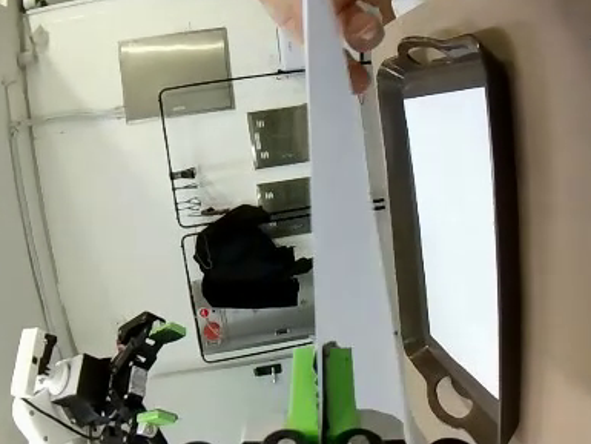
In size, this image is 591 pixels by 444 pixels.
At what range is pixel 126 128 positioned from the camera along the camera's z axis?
4158 mm

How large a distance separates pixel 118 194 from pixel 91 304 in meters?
0.96

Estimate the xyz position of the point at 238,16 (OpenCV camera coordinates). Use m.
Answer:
(-0.448, -1.585, 4.074)

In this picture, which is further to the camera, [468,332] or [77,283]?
[77,283]

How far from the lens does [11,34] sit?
3857 mm

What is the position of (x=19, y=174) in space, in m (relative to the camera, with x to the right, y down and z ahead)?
(-2.121, -0.358, 3.883)

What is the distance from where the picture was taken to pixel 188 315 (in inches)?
174.23

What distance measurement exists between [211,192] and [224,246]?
0.44 m

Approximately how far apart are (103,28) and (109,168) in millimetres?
1117

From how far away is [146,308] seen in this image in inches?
173.03

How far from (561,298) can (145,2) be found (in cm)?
428.7

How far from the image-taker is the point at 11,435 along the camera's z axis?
10.275 feet

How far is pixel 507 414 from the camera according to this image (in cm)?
45.1

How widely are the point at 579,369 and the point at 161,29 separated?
4222 millimetres

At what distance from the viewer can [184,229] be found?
4305 mm

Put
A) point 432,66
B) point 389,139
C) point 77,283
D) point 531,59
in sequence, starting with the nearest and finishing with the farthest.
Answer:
1. point 531,59
2. point 432,66
3. point 389,139
4. point 77,283

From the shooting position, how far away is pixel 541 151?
1.238 feet

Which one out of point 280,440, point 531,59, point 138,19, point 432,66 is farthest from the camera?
point 138,19

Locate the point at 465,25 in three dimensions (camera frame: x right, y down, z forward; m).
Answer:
(0.151, -0.175, 0.457)

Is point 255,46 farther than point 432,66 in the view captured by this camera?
Yes

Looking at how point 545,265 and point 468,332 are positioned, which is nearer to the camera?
point 545,265

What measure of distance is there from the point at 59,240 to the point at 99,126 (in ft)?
3.21

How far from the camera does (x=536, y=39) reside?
0.35 m
